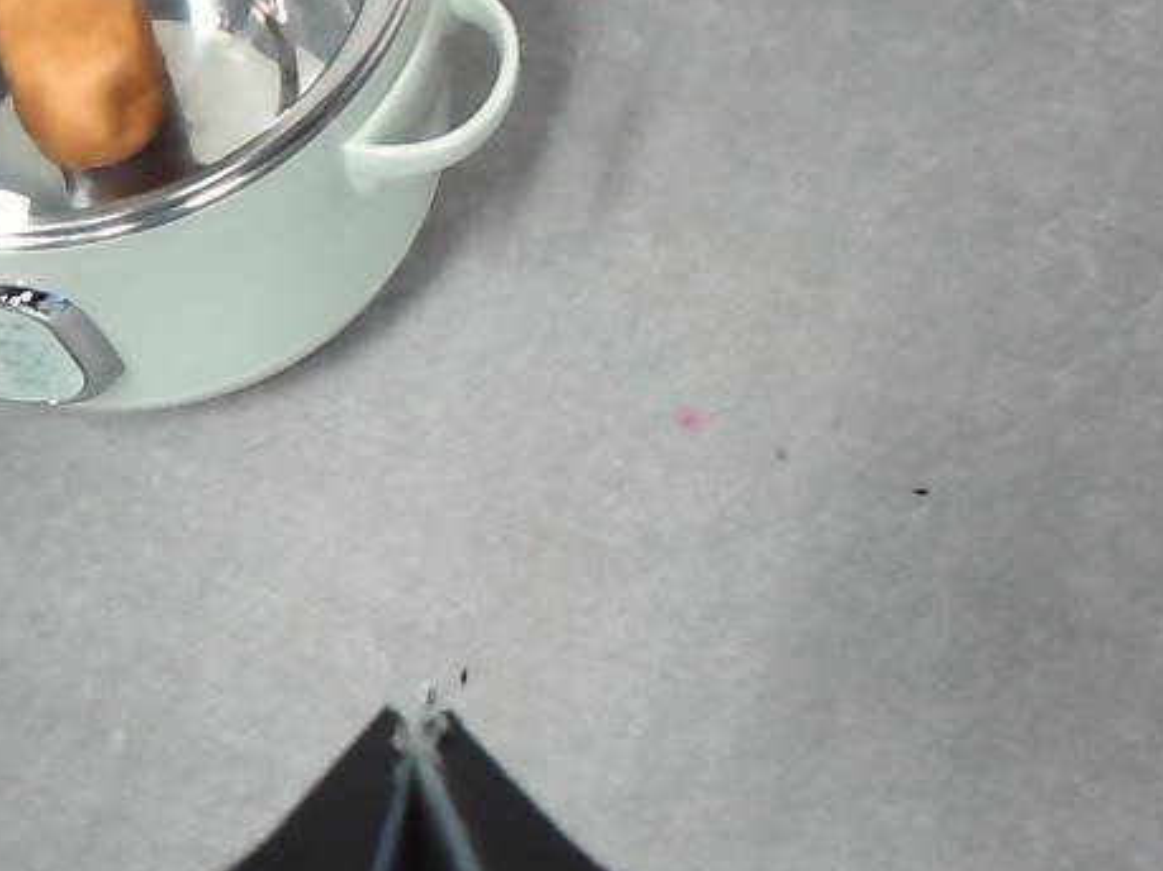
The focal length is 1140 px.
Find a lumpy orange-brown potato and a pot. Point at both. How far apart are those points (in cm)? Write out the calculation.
Lumpy orange-brown potato: pixel (69, 24), depth ~ 37.0 cm
Pot: pixel (165, 277), depth ~ 34.6 cm
Gap in the image plane ~ 9.4 cm
Depth gap = 37.0 - 34.6 = 2.4 cm
Distance = sqrt(gap in the image plane**2 + depth gap**2) = sqrt(9.4**2 + 2.4**2) = 9.7 cm
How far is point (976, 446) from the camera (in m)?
0.438
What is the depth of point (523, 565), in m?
0.430
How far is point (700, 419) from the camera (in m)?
0.445
